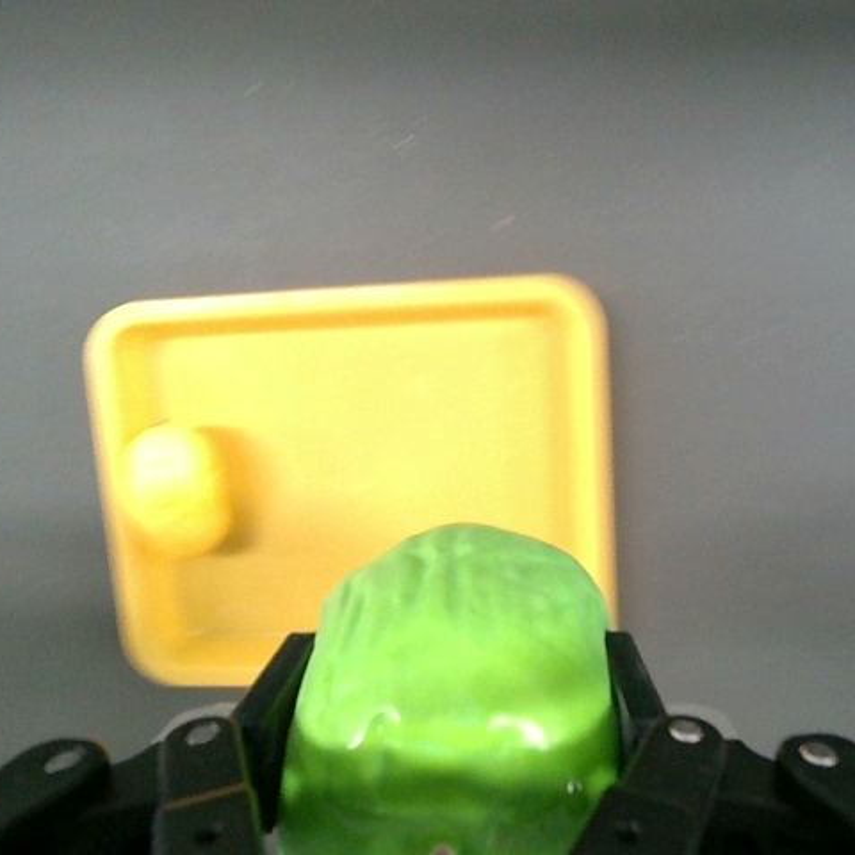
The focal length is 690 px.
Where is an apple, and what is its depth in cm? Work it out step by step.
Pixel: (451, 688)
Edges: (300, 690), (611, 690)
Size in the image = 611 - 300 = 311 px
Physical size ~ 5.9 cm
Depth = focal length * physical size / size in the image = 690 * 5.9 / 311 = 13.1 cm
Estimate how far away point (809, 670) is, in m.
0.463
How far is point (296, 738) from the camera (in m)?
0.124
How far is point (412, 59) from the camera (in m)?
0.426
